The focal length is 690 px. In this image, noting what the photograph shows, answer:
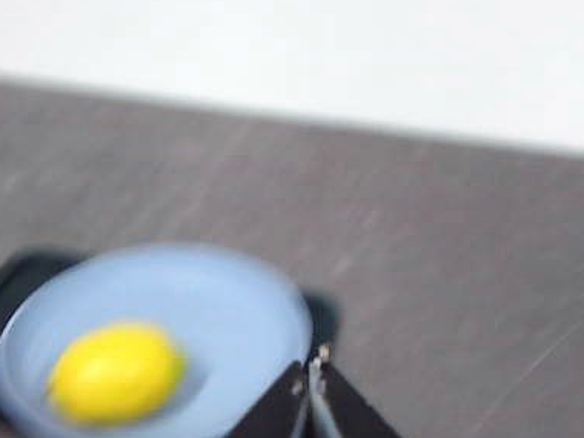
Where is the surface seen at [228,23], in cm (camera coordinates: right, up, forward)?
(-7.1, 21.9, 79.1)

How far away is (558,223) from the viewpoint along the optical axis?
2.189 ft

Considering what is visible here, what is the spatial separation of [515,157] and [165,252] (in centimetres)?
43.3

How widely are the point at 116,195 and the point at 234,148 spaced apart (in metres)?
0.151

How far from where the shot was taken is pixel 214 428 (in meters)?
0.424

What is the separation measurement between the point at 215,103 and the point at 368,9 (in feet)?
0.698

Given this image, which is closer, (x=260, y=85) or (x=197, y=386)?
(x=197, y=386)

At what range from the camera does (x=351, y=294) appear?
0.559 m

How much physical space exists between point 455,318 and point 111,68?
52.6 cm

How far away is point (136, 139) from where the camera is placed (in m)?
0.764

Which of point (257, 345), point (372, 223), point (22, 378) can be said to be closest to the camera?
point (22, 378)

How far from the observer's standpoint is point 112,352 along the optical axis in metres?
0.403

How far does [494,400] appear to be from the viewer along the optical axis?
468 millimetres

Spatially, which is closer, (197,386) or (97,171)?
(197,386)

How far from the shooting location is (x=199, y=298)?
20.65 inches

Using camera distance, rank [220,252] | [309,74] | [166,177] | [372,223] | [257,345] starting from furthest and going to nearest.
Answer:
[309,74] > [166,177] > [372,223] > [220,252] > [257,345]

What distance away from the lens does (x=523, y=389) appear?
478mm

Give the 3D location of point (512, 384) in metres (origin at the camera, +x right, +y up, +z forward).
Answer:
(0.156, -0.117, 0.482)

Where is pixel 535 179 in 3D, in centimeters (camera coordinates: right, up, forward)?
(26.1, 4.3, 73.8)

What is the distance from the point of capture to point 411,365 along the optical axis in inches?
19.48

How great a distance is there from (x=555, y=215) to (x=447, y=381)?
0.899ft

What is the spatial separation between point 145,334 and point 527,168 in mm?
501

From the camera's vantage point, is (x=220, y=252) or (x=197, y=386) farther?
(x=220, y=252)
